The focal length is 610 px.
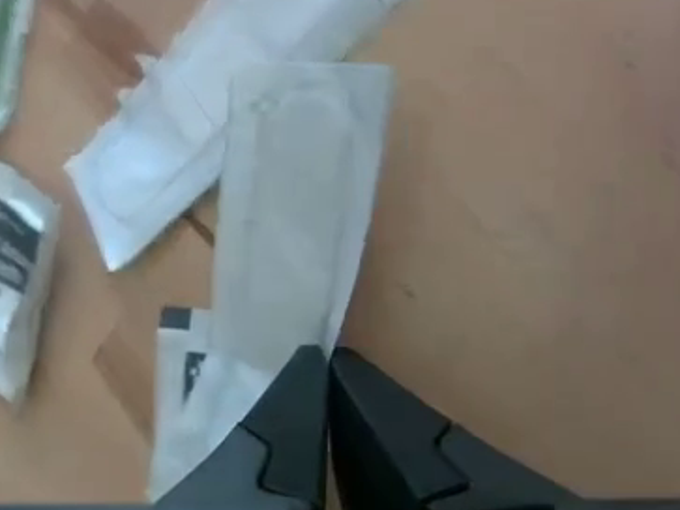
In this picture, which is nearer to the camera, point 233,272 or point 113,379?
point 233,272

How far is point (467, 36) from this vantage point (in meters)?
0.112

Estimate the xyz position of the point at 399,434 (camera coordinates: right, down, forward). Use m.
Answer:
(0.007, 0.021, 0.073)

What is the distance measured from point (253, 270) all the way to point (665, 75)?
0.075 meters

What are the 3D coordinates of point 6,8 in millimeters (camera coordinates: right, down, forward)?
(-94, -70, 166)

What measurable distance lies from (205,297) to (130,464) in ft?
0.144

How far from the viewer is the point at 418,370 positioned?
4.35 inches

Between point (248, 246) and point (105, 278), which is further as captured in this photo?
point (105, 278)

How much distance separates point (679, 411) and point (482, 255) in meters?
0.037

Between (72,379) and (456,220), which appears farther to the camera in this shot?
(72,379)

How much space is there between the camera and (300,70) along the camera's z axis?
11.3cm

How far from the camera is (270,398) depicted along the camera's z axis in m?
0.082

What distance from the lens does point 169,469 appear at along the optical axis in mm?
129

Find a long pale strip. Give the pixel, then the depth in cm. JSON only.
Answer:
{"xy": [295, 186], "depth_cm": 11.4}

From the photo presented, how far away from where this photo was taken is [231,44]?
0.130 meters

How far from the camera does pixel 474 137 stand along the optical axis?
11.0cm

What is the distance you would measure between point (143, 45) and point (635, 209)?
11.1 centimetres

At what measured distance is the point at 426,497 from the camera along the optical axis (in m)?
0.060
